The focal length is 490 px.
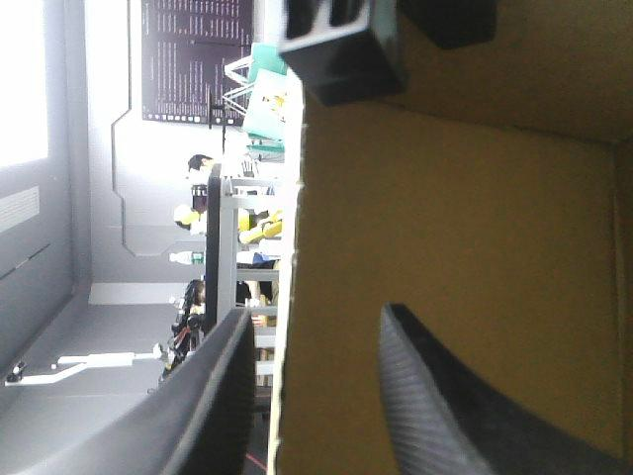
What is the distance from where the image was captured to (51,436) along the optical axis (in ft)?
10.402

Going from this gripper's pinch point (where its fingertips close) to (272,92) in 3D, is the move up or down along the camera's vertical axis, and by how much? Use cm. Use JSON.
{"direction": "up", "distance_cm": 73.9}

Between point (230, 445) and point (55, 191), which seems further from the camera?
point (55, 191)

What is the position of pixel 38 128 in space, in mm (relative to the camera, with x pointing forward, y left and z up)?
(4017, 2230, 692)

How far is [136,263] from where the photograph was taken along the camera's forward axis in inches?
200.56

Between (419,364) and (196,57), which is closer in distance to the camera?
(419,364)

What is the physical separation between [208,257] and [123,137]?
11.874ft

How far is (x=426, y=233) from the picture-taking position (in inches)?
7.46

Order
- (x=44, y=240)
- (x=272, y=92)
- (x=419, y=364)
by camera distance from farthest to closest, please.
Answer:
(x=44, y=240)
(x=272, y=92)
(x=419, y=364)

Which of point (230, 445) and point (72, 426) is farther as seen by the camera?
point (72, 426)

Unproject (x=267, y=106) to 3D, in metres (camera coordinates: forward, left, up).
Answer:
(2.867, 0.264, 0.627)

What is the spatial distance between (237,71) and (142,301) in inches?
110.58

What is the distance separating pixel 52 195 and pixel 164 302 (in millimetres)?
1453

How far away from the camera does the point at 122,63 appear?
4722mm

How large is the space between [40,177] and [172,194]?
1210 mm

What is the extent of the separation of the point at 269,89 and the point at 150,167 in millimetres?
2499

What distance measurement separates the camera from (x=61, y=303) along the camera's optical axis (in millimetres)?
4677

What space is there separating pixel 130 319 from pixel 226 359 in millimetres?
4895

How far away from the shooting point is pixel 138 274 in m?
5.125

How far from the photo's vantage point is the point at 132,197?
4.966 m

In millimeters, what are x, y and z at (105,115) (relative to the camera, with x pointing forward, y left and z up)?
(4787, 2012, 952)

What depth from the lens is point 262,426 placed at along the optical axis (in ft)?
4.898

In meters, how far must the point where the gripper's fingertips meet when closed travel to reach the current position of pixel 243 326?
0.024

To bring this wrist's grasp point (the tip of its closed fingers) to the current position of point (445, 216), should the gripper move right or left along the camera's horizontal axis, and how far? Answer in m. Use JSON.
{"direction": "right", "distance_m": 0.051}

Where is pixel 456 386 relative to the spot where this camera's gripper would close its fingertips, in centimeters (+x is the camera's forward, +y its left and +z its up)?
(-4.0, -2.2, 0.3)

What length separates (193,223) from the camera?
2.868m

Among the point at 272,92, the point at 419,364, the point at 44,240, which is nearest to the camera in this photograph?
the point at 419,364
